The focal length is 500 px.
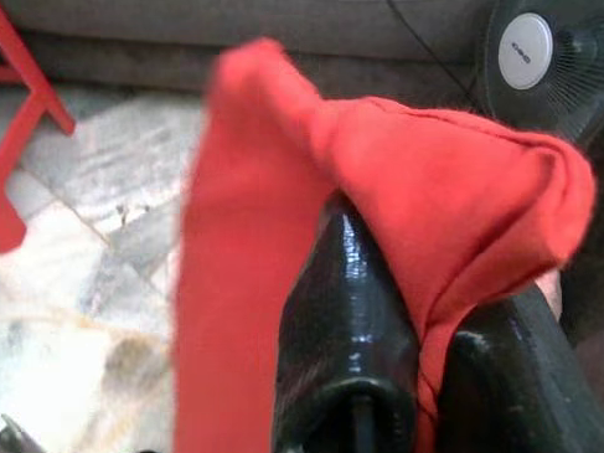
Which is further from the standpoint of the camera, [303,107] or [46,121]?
[46,121]

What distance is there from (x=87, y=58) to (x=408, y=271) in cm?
107.4

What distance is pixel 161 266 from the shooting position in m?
0.909

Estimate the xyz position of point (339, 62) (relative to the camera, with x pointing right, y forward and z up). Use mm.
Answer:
(71, 952, 310)

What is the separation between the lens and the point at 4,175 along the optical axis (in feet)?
2.904

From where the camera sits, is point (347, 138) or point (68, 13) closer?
point (347, 138)

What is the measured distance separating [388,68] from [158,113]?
503 millimetres

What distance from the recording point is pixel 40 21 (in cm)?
90.1

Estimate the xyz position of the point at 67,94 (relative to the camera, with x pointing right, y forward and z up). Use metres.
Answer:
(-0.505, 1.125, 0.284)

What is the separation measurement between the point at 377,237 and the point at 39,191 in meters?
1.047

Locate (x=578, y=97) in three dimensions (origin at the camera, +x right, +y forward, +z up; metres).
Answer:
(0.390, 0.684, 0.183)

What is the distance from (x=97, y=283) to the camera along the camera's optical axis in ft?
2.896

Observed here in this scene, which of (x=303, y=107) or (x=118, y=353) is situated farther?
(x=118, y=353)

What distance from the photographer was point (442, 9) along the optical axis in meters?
0.827

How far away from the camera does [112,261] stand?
90.9 centimetres

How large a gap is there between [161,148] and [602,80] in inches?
31.68

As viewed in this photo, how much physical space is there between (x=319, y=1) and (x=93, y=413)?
73.1 cm

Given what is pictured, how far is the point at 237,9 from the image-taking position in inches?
33.54

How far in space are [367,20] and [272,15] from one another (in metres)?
0.162

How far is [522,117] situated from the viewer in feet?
2.394

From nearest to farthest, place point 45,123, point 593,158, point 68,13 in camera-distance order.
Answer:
point 593,158 < point 68,13 < point 45,123

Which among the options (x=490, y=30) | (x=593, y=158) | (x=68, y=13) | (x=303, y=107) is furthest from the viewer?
(x=68, y=13)

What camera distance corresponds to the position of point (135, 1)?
0.851m
